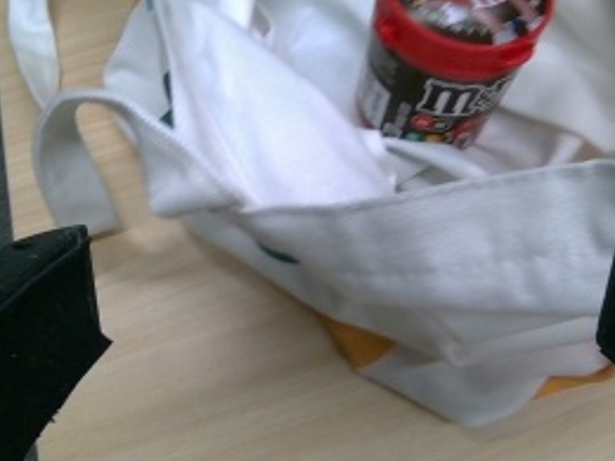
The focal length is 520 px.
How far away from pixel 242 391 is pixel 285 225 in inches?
3.90

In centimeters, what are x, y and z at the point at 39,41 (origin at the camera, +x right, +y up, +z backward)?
(-15.3, 10.8, -29.6)

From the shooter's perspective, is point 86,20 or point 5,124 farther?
point 86,20

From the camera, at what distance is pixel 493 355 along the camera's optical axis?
0.17m

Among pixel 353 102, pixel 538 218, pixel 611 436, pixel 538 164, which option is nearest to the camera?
pixel 538 218

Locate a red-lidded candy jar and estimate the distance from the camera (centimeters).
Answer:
(450,41), 18.0 centimeters

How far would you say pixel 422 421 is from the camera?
0.20 meters

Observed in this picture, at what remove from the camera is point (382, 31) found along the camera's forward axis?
0.20 metres

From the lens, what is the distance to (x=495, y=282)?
13.9 centimetres

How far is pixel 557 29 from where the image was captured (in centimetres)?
26.5

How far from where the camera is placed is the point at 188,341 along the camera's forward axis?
22.3cm

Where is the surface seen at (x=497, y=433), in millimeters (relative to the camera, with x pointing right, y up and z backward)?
(76, -81, -200)

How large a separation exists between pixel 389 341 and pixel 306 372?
0.131ft

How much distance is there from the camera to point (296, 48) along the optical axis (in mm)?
286

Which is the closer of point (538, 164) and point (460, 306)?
point (460, 306)

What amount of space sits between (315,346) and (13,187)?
17.5 centimetres

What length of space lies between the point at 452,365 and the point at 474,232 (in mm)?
70

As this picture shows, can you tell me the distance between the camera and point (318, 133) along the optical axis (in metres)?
0.19
